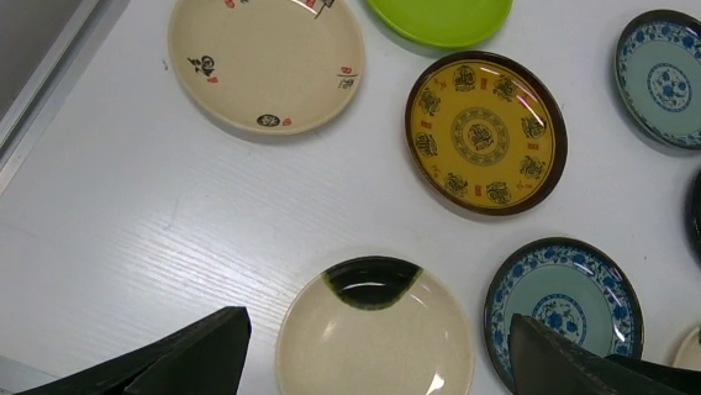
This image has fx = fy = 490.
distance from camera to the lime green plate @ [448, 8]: 0.440m
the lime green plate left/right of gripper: right
